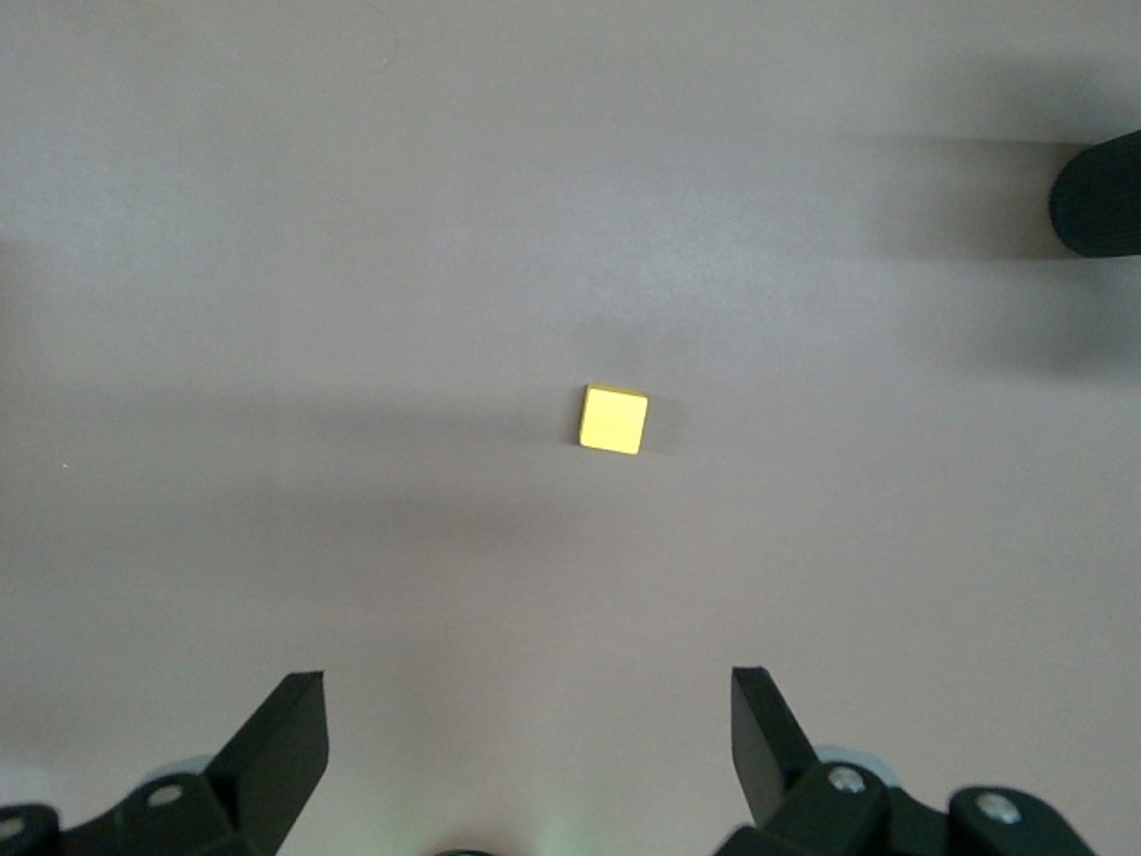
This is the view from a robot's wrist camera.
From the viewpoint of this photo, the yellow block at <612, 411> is fifty-eight centimetres away.
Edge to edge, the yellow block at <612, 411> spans five centimetres.
